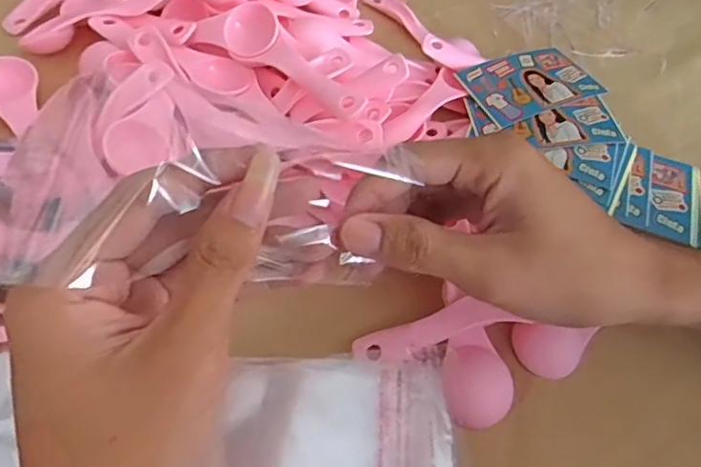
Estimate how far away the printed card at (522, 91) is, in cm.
37.3
